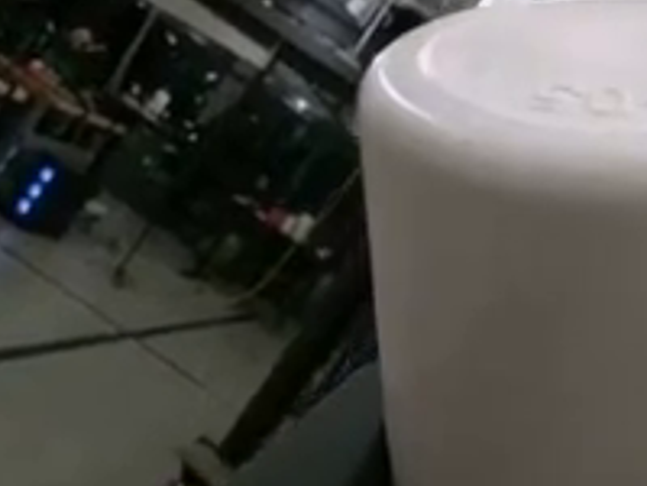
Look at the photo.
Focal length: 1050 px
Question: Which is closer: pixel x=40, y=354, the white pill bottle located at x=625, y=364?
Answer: The white pill bottle located at x=625, y=364.

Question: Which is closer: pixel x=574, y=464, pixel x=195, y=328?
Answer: Pixel x=574, y=464.

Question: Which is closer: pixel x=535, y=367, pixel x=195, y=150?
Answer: Pixel x=535, y=367.

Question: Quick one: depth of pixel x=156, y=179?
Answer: 5.89 meters.

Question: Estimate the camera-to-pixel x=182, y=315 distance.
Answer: 6.07 meters.

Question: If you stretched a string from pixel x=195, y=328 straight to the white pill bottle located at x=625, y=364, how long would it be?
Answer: 6.01 meters.

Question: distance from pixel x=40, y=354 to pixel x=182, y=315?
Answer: 1.52 meters.

